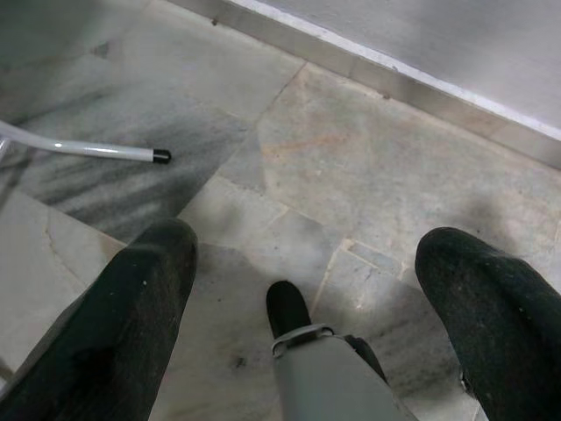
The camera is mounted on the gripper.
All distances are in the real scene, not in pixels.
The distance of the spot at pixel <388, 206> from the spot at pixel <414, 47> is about 28.0 centimeters.
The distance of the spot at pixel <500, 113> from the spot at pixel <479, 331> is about 67.8 centimeters.
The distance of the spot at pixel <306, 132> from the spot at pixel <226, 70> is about 21.8 centimeters.
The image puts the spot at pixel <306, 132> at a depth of 71.8 centimeters.
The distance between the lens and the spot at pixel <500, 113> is 62.5 centimeters.
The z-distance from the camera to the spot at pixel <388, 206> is 68.4 centimeters.
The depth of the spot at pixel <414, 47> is 59.2 centimeters.
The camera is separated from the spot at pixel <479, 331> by 7.3 centimeters.
